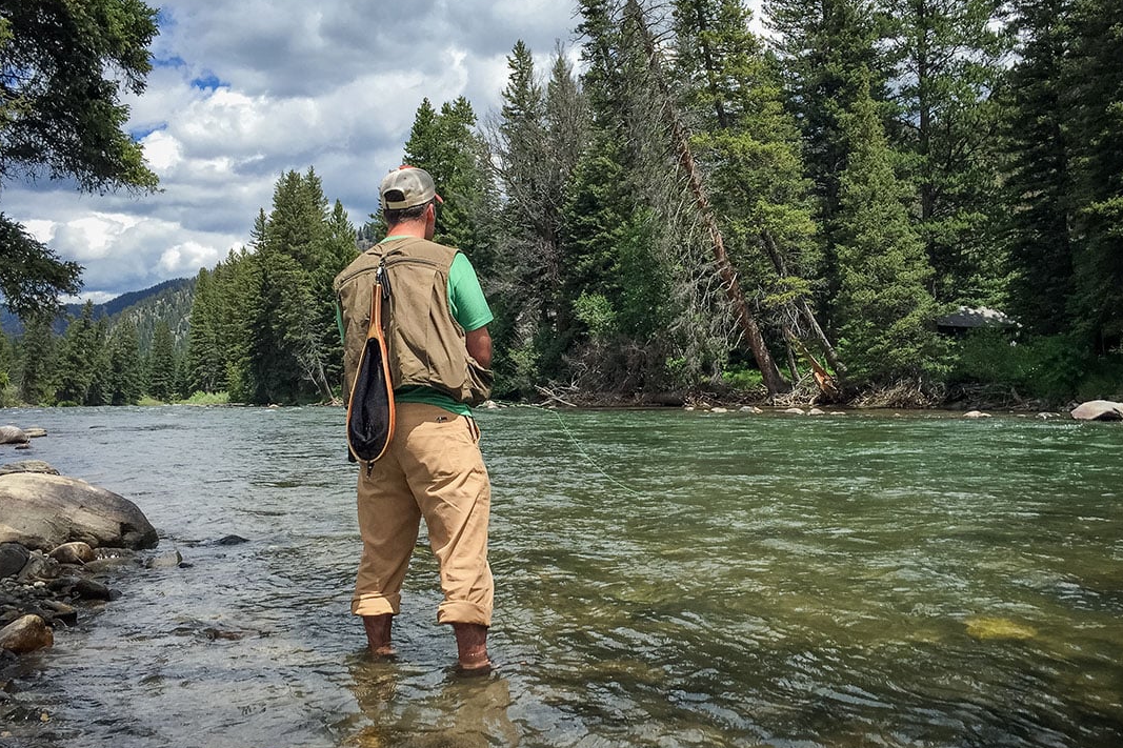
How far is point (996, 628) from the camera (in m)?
3.938
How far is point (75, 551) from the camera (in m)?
6.137
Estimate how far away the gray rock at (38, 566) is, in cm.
551.6
